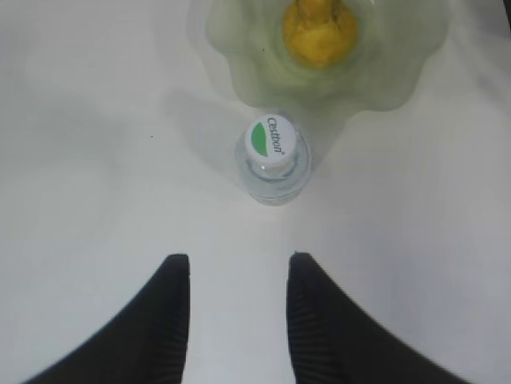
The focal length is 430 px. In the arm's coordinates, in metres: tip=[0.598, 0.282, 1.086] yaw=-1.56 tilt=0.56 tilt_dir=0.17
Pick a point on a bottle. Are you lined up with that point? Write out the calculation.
Bottle: at (273, 154)
Going straight down, the gripper lands at: (263, 259)
Offset right in the image ≈ 0.010 m
Offset up in the image ≈ 0.066 m
Image right, in the arm's axes = (cos(yaw), sin(yaw)) = (cos(-1.56), sin(-1.56)) = (0.011, -1.000)
Image up, in the arm's axes = (-sin(yaw), cos(yaw)) = (1.000, 0.011)
Move = offset right × image right + offset up × image up = 0.010 × (0.011, -1.000) + 0.066 × (1.000, 0.011) = (0.066, -0.009) m
Target = tip + move = (0.598, 0.282) + (0.066, -0.009) = (0.664, 0.273) m
Length of the move = √(0.066² + (-0.009)²) = 0.067 m
Lined up (within 0.02 m)? 0.067 ≥ 0.02, so no
